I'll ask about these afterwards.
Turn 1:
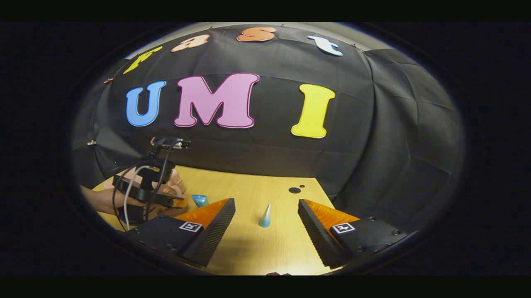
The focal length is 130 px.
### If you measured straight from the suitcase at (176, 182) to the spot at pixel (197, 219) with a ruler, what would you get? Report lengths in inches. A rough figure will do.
About 15 inches

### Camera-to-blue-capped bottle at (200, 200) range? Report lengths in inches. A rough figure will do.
About 10 inches

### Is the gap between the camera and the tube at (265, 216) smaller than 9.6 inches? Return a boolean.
False

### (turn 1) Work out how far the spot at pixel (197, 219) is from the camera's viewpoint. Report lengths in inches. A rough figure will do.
About 3 inches

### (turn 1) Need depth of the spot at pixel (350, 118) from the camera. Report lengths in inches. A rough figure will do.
About 18 inches

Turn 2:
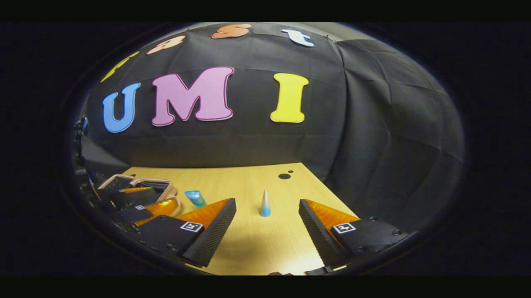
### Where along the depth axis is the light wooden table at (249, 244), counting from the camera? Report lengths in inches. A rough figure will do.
About 9 inches

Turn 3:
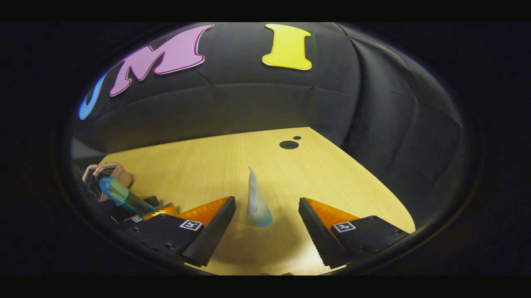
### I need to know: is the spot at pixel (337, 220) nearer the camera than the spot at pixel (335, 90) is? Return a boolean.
True

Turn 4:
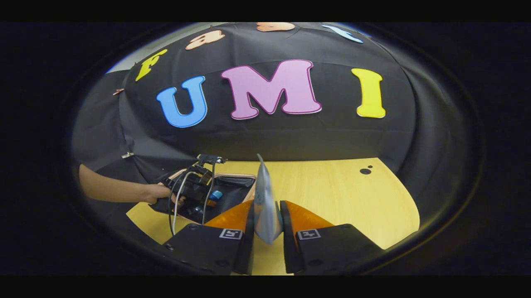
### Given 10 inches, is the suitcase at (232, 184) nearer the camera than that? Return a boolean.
False

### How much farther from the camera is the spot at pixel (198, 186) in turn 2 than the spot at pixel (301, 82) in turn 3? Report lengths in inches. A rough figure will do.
5 inches

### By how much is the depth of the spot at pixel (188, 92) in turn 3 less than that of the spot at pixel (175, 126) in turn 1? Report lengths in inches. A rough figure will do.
8 inches

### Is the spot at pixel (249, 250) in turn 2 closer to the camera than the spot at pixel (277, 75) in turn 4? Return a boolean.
True

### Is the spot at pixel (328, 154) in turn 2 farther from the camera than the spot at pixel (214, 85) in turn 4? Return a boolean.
True

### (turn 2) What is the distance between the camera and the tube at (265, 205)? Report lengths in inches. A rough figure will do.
About 12 inches

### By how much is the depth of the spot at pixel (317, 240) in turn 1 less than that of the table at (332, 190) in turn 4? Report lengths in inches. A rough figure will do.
13 inches

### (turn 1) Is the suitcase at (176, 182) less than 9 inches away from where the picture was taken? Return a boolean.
False

